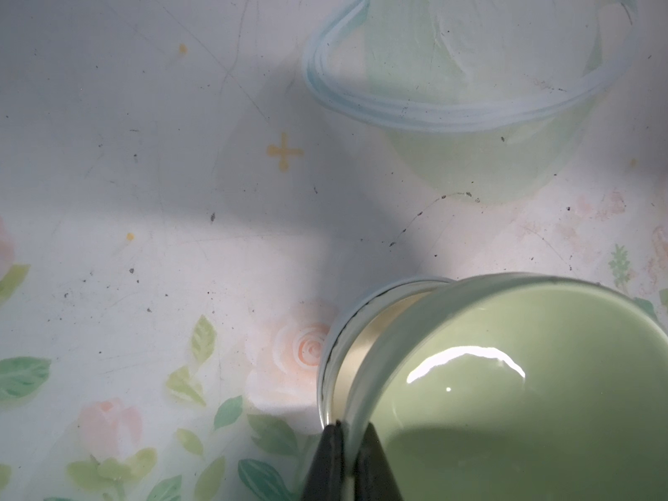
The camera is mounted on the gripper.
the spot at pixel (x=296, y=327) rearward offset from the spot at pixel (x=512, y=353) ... 9.0 cm.
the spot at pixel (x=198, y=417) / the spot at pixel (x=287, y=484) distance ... 8.5 cm.
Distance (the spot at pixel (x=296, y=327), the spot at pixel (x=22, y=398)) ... 17.9 cm.
